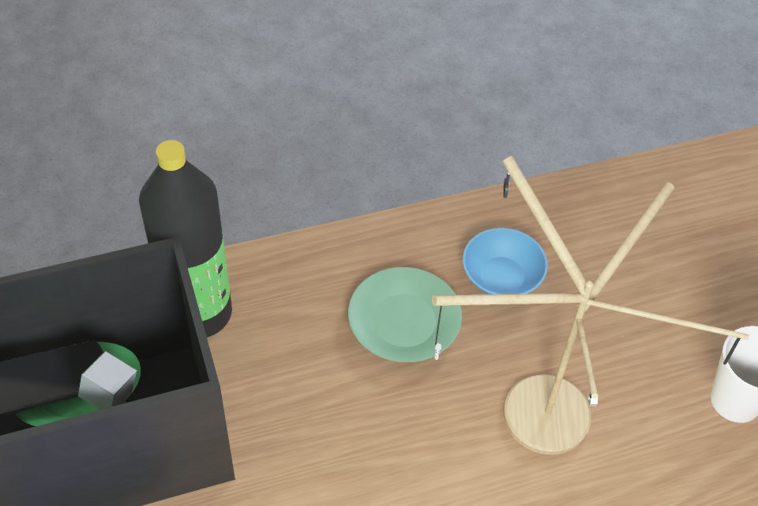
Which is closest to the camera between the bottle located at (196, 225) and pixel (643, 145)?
the bottle located at (196, 225)

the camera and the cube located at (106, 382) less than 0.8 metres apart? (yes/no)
no

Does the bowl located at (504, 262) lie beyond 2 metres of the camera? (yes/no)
no

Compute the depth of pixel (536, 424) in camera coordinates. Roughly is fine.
about 1.3 metres

